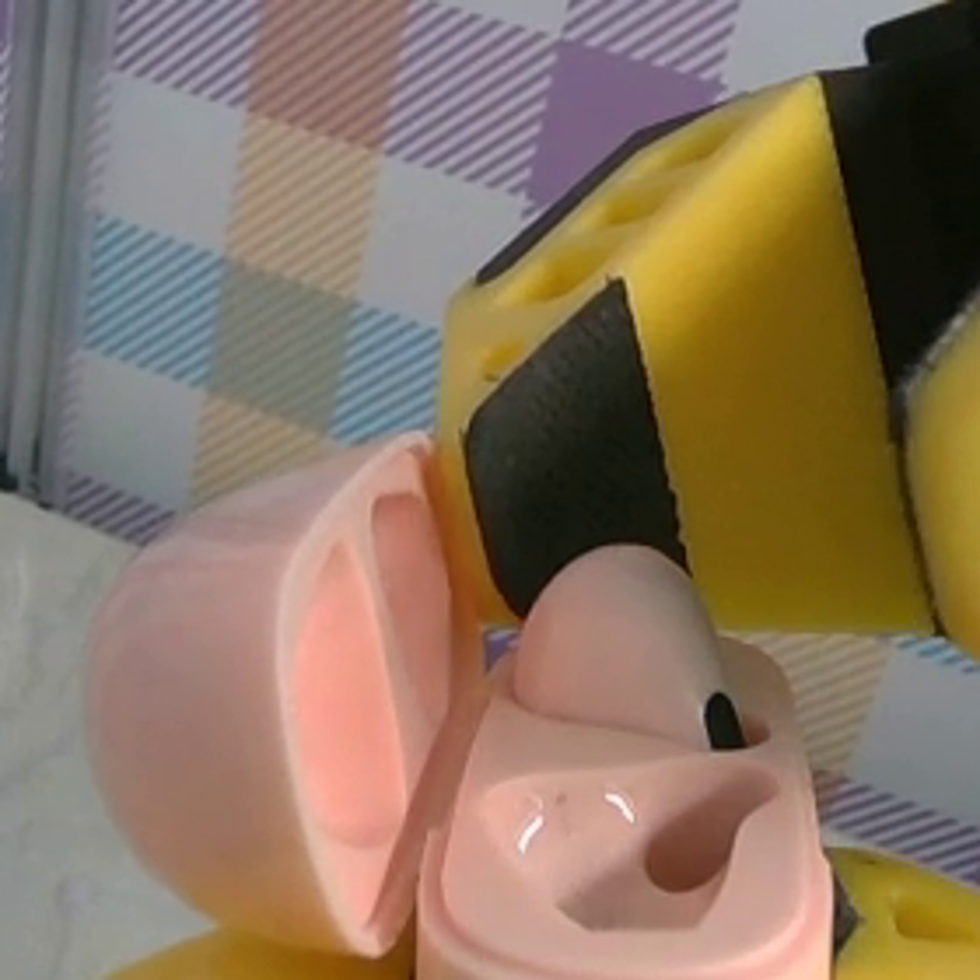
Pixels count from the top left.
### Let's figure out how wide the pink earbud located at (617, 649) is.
Around 12 mm across.

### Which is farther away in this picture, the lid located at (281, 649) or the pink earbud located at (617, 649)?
The pink earbud is deeper.

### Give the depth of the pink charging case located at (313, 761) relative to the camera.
I'd say 64 mm.

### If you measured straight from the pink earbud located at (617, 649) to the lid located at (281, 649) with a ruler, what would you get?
Around 26 mm, point to point.

